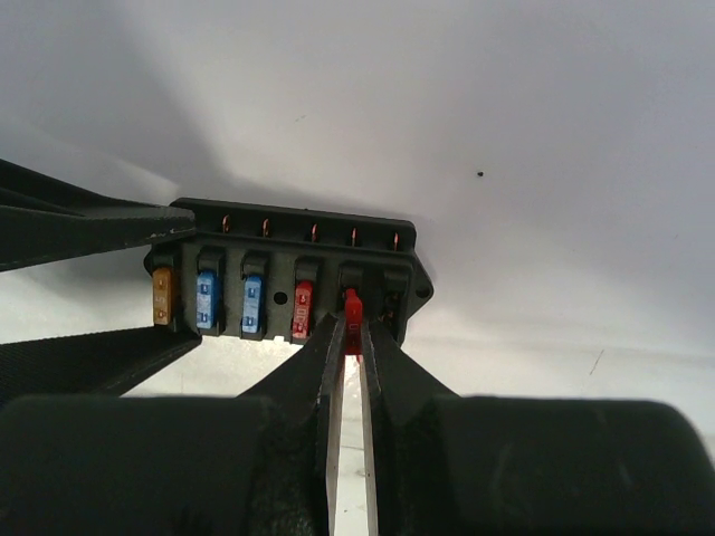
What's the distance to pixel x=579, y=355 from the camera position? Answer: Depth: 7.6in.
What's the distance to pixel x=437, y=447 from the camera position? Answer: Depth: 1.5in.
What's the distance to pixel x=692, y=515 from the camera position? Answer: Depth: 1.1in.
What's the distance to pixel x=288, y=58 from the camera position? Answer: Depth: 6.0in.
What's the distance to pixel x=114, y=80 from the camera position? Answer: Depth: 6.1in.
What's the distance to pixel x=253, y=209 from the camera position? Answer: Depth: 6.3in.
